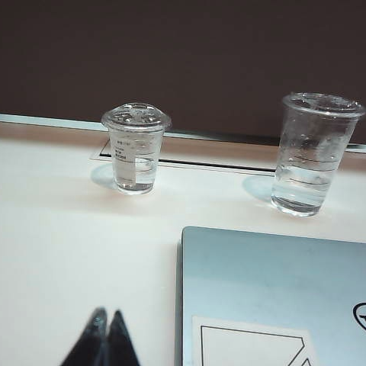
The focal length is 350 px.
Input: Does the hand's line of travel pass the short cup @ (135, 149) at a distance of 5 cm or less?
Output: Nope
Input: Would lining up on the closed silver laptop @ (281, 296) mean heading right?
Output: Yep
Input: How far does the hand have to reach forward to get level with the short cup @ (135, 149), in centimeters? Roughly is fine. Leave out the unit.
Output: 36
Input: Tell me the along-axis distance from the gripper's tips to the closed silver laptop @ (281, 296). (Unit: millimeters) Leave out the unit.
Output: 155
